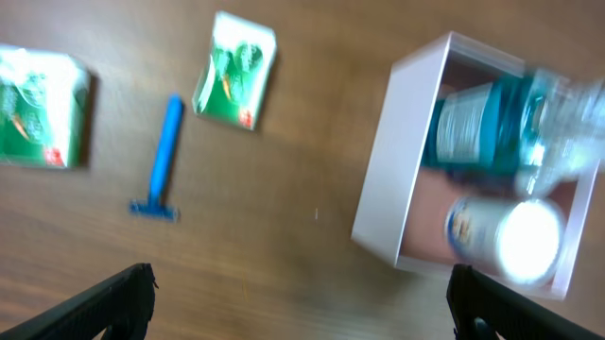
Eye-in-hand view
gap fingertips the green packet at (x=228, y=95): 21.9 cm
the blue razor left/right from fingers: 14.3 cm to the left
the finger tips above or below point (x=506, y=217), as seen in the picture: below
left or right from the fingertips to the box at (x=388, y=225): right
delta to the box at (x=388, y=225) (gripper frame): 7.4 cm to the right, then 8.7 cm down, then 14.6 cm forward
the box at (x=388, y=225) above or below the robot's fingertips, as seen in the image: above
